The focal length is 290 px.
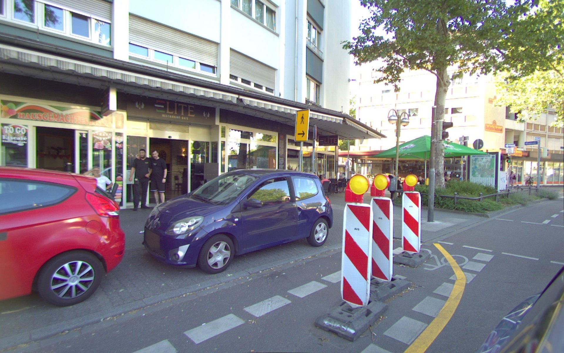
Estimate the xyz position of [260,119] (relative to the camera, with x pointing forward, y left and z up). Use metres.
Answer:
(12.53, 0.76, 2.22)

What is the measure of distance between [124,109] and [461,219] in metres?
10.6

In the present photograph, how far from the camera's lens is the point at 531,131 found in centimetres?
3339

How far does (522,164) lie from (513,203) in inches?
1071

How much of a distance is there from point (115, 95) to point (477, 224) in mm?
10239

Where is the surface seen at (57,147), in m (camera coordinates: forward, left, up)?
(12.13, 9.20, 1.01)

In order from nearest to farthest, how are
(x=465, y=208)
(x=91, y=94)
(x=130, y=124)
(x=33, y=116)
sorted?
(x=33, y=116) < (x=91, y=94) < (x=130, y=124) < (x=465, y=208)

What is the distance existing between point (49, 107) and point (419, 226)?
33.4 ft

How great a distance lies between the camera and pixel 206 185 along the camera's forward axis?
17.7 feet

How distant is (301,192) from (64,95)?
683cm

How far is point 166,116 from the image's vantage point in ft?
31.1

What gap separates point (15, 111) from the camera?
23.3 feet

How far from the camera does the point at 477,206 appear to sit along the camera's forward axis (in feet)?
33.6

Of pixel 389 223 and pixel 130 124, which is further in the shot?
pixel 130 124

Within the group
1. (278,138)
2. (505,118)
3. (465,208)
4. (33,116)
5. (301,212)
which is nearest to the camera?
(301,212)

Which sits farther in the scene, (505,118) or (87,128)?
(505,118)

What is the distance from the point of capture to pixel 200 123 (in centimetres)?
1108

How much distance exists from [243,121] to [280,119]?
2.23m

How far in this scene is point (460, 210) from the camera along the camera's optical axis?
10.5 meters

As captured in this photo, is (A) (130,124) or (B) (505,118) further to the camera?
(B) (505,118)

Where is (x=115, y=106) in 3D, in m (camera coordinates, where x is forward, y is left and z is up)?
(8.52, 4.76, 1.86)

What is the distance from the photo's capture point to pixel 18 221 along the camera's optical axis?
9.42 feet

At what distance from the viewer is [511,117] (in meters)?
31.4
